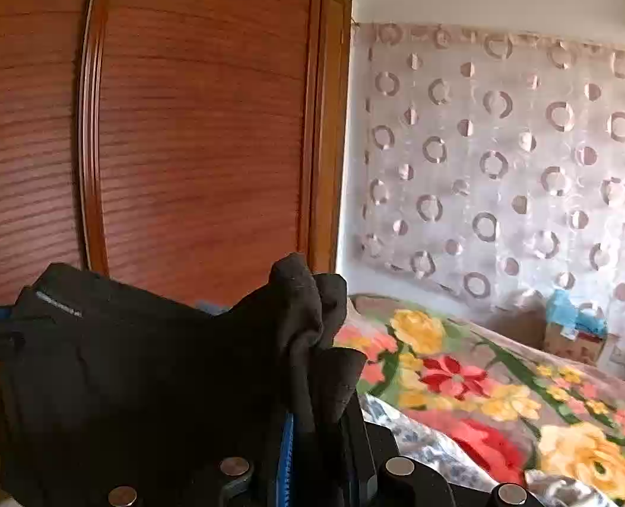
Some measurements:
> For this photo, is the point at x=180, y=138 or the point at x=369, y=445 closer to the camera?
The point at x=369, y=445.
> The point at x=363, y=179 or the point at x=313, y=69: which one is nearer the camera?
The point at x=313, y=69.
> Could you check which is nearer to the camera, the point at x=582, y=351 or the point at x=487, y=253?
The point at x=582, y=351.
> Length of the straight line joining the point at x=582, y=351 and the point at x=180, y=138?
Approximately 1.64 m.
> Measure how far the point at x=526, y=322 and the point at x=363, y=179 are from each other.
Approximately 1.17 m.
